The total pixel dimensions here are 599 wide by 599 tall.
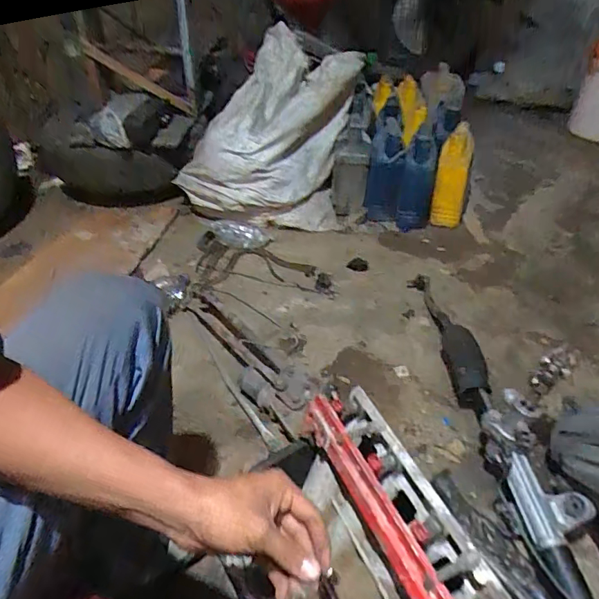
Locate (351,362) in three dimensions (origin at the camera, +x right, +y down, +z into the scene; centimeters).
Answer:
(11.8, 14.1, 103.1)

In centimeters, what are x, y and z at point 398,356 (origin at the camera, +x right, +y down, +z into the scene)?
(22.3, 12.8, 102.5)

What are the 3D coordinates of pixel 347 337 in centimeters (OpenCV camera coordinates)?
(11.2, 8.8, 106.8)

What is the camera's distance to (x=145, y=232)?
1.352 meters

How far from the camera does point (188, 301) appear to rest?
113.6cm

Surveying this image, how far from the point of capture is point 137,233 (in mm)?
1339

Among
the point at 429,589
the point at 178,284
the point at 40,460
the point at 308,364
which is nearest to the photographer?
the point at 40,460

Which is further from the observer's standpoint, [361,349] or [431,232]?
[431,232]

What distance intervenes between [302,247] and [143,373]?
93.5 centimetres

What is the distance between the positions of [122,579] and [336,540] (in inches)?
11.33

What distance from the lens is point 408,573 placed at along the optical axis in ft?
1.648

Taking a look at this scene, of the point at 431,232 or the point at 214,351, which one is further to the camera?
the point at 431,232

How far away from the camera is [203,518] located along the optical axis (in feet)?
1.191

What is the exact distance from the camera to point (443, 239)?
1.382 m

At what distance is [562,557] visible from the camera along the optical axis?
2.134ft

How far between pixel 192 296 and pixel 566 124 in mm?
1851

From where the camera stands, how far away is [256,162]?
1249 millimetres

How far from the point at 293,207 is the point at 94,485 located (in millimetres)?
1087

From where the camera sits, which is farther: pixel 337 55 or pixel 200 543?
pixel 337 55

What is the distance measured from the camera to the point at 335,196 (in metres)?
1.446

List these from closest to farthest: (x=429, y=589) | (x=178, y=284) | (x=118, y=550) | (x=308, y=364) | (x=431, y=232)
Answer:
(x=429, y=589) < (x=118, y=550) < (x=308, y=364) < (x=178, y=284) < (x=431, y=232)

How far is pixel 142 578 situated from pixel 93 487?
0.325m

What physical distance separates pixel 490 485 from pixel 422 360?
294 millimetres
